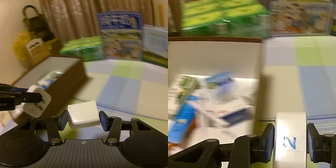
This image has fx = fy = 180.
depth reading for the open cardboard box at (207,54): 17.0 in.
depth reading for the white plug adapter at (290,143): 5.1 in.
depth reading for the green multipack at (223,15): 20.8 in.
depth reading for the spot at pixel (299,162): 4.7 in.
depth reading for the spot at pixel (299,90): 17.2 in.
